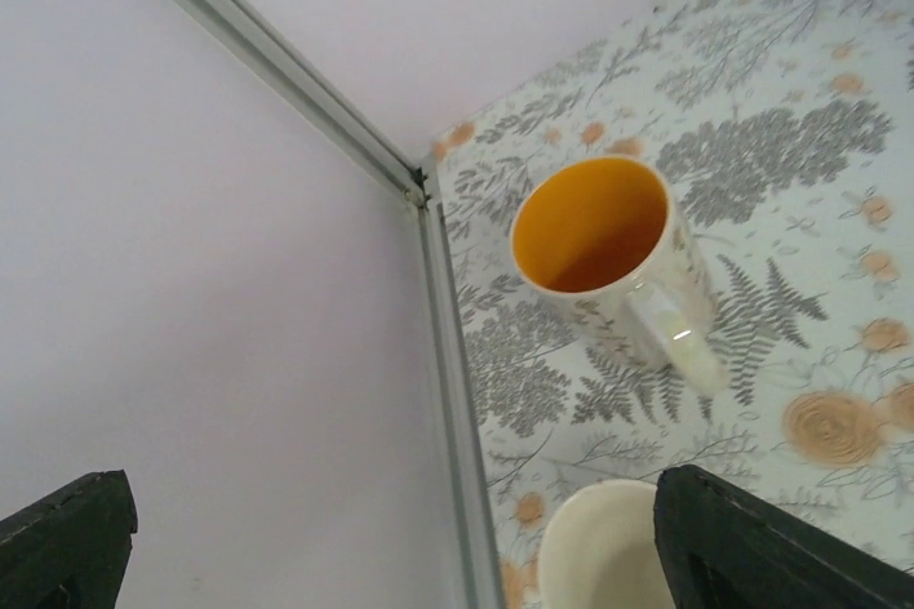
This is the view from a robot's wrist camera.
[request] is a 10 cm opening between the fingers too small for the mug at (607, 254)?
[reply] no
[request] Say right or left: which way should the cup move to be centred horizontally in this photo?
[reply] left
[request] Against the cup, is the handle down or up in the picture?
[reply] up
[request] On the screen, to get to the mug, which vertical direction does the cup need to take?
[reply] up
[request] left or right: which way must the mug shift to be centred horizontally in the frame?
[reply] left
